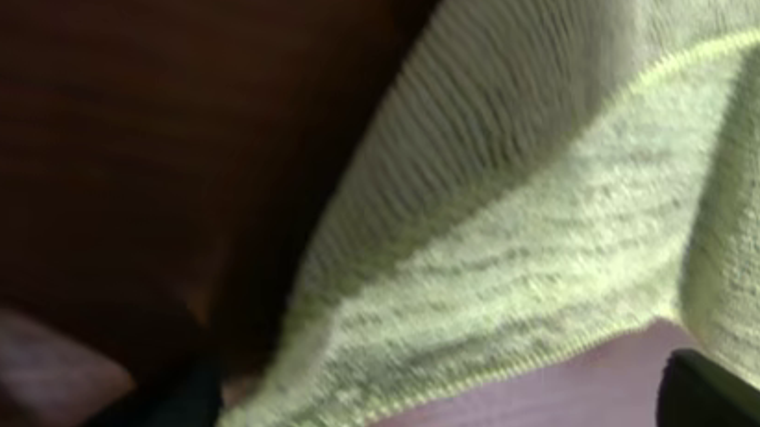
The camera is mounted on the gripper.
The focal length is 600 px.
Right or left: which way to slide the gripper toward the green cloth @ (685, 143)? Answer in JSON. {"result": "right"}
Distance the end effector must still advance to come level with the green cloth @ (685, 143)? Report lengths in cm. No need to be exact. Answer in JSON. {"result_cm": 8}
